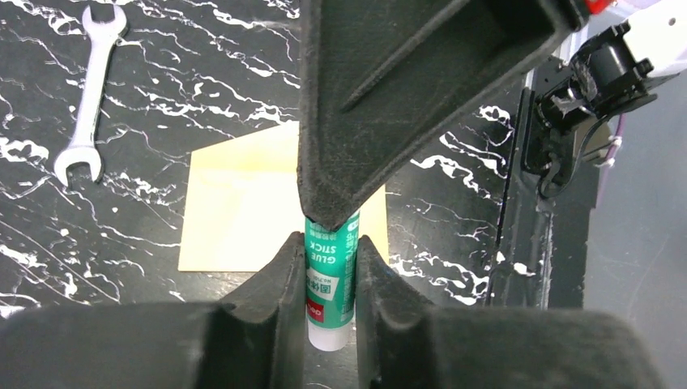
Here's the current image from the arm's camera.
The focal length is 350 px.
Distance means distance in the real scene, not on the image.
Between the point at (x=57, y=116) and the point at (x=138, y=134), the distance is 85 millimeters.
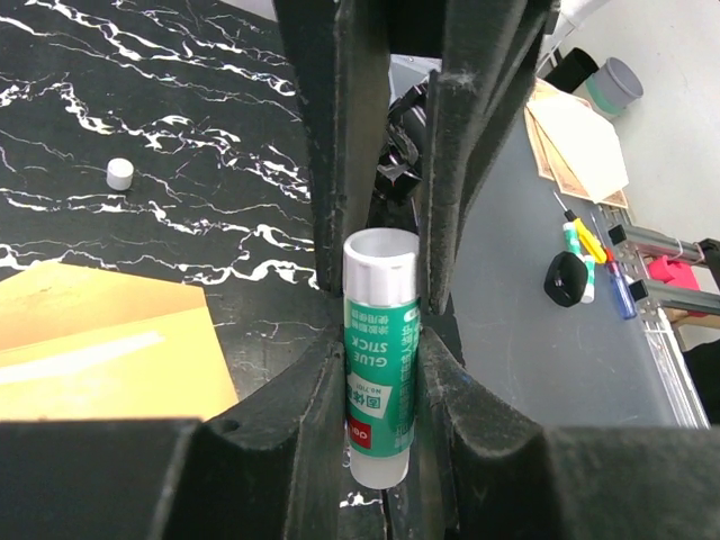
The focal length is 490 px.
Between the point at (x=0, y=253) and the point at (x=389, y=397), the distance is 385 millimeters.
